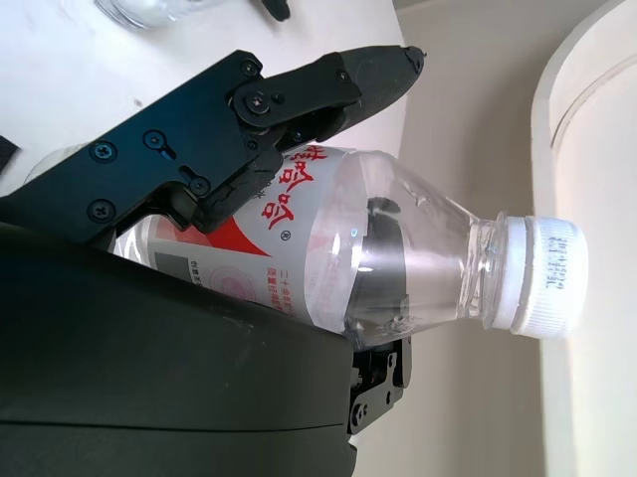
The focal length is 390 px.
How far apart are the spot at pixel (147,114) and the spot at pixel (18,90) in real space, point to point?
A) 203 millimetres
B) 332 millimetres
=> A
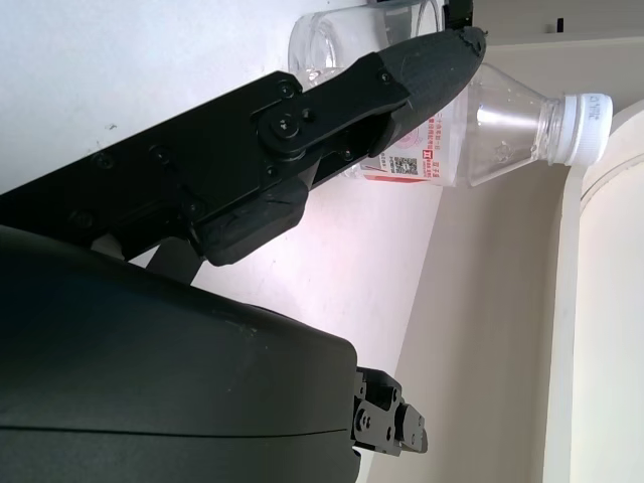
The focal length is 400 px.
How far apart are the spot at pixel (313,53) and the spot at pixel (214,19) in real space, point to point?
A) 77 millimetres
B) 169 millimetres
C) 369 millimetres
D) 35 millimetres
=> A
